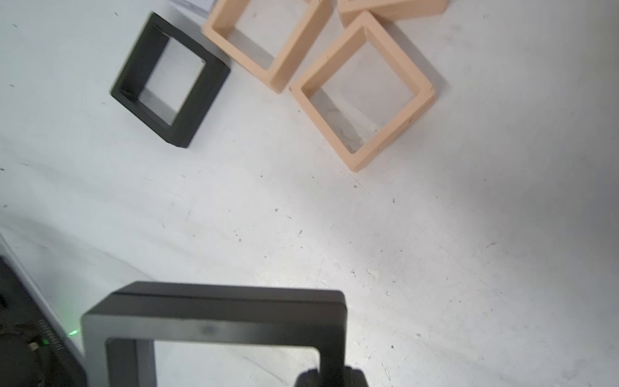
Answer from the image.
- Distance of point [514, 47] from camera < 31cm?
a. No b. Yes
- b. Yes
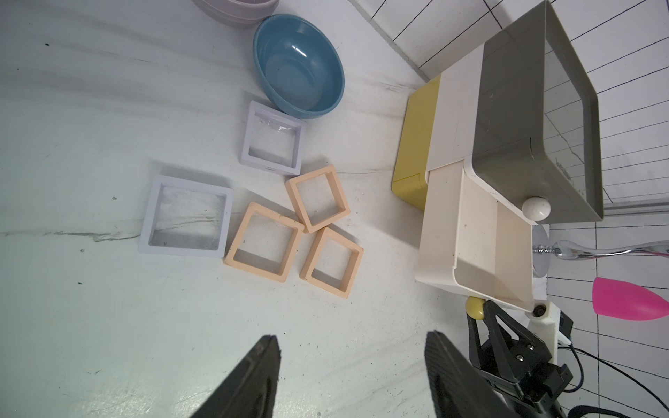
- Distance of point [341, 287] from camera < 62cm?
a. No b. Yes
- b. Yes
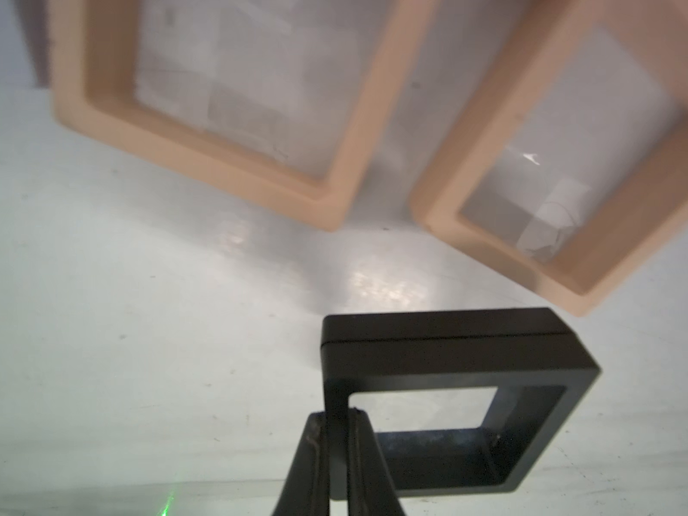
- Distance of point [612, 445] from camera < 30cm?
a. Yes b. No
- a. Yes
